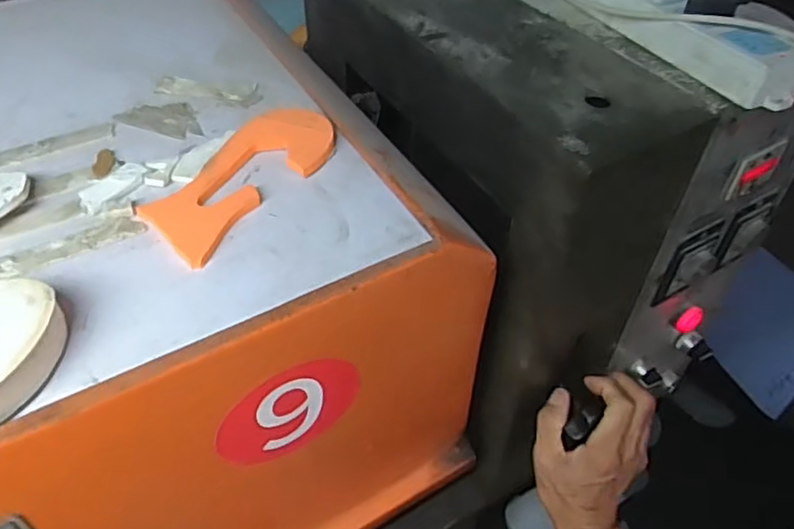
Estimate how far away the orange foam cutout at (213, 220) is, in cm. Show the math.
Edges: (165, 240), (317, 112)
Actual size ≈ 14.3 cm
Apparent size = √((317 - 165)² + (240 - 112)²) = 199 px
Focal length ≈ 610 px
Distance = focal length × actual size / apparent size = 610 × 14.3 / 199 = 43.8 cm
